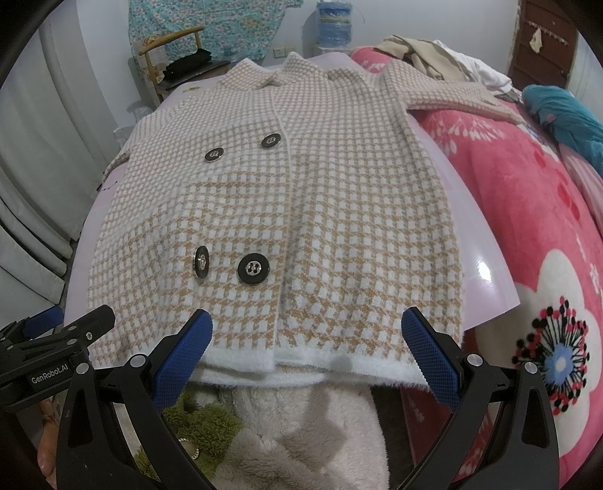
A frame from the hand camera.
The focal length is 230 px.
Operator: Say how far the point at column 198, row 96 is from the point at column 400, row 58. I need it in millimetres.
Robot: Roughly 548 millimetres
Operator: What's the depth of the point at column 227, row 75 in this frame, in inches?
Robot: Roughly 16 inches
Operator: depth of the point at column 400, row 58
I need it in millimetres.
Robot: Roughly 453 millimetres
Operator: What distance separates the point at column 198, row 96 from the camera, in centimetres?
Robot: Roughly 41 centimetres
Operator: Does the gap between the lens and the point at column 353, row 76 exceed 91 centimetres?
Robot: No
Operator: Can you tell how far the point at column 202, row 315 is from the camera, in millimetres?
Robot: Roughly 98 millimetres
